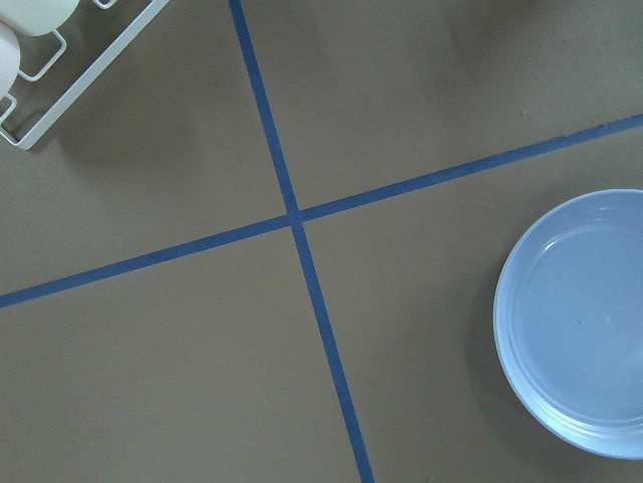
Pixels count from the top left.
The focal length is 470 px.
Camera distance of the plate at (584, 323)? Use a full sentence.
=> Looking through the camera, the plate at (584, 323) is about 367 millimeters away.
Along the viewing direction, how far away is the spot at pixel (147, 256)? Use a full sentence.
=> From the lens, the spot at pixel (147, 256) is about 380 millimeters away.
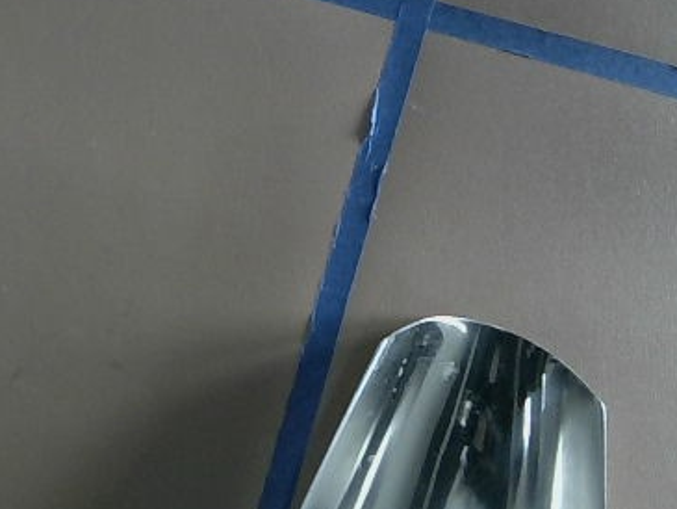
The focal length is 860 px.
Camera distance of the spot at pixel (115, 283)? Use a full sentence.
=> Looking through the camera, the spot at pixel (115, 283) is about 280 millimeters away.
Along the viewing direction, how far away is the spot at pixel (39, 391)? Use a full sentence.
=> From the lens, the spot at pixel (39, 391) is about 280 millimeters away.
